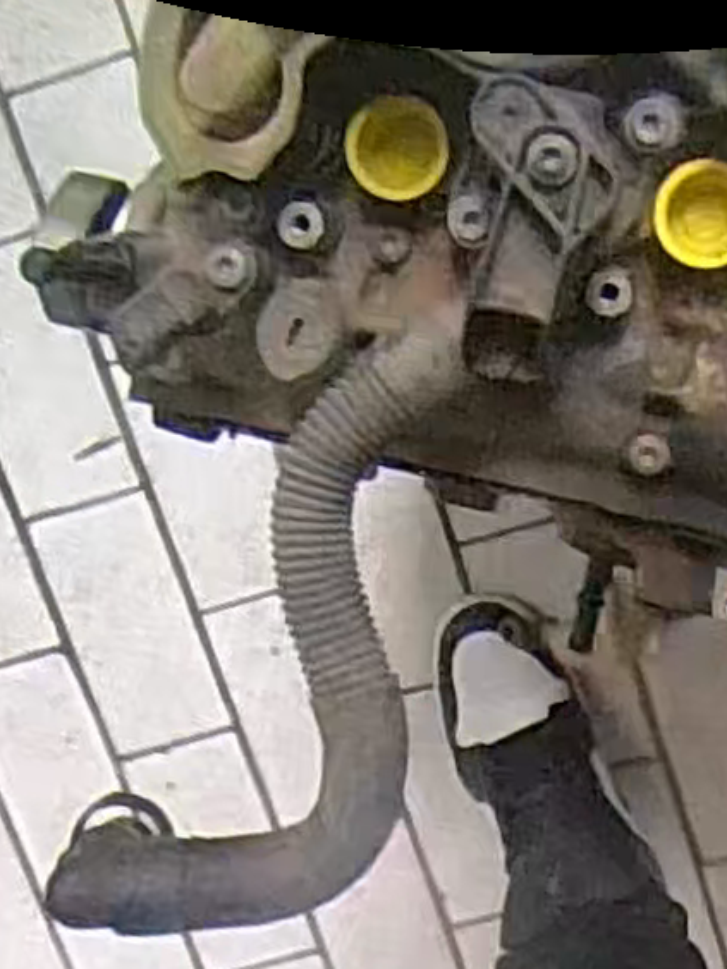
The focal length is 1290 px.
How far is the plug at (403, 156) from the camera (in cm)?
36.4
